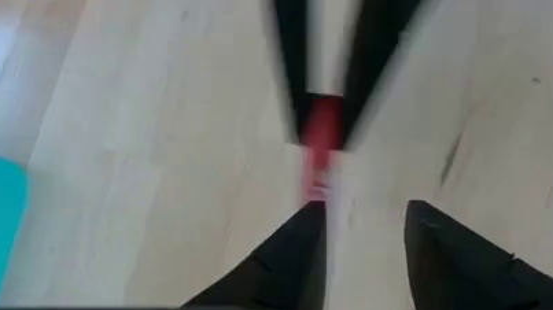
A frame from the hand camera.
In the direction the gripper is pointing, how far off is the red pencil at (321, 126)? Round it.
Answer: 2 cm.
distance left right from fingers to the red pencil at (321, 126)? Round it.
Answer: Left: 1 cm.
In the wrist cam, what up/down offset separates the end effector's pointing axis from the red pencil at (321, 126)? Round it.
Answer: Up: 2 cm.
